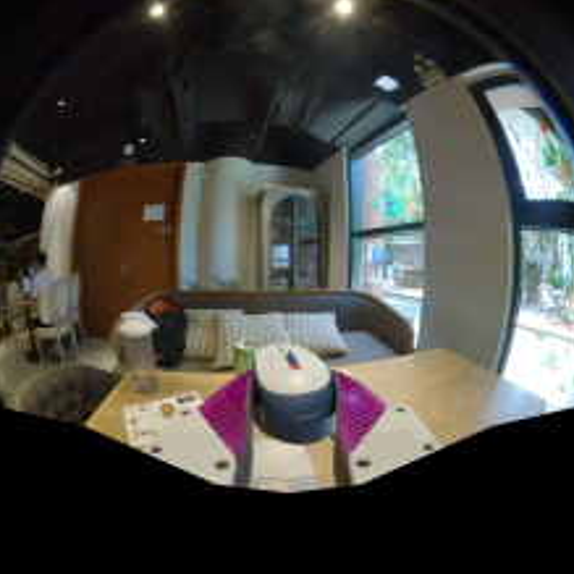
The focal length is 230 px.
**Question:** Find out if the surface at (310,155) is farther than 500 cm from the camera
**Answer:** No.

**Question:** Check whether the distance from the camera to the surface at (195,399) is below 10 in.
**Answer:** No.

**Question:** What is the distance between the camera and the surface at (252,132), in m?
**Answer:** About 2.457 m.

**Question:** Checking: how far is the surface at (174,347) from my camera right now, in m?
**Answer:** About 1.144 m.

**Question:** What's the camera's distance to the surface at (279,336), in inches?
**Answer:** About 52.0 in.

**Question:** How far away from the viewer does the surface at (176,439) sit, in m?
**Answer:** About 0.070 m.

